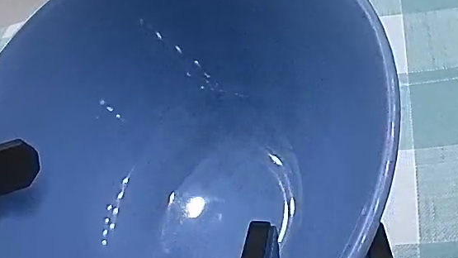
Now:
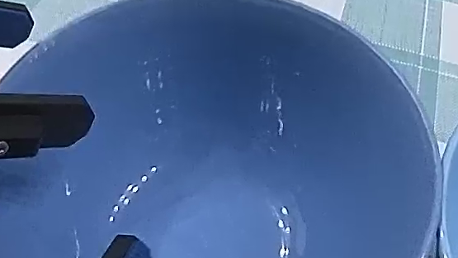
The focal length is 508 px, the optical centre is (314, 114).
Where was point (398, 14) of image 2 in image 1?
hidden
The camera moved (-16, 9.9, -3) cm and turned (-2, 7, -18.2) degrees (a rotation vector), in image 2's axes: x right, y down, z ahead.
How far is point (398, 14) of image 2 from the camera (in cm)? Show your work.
In image 1: hidden, so can't triangulate
Estimated depth ≈ 37.3 cm
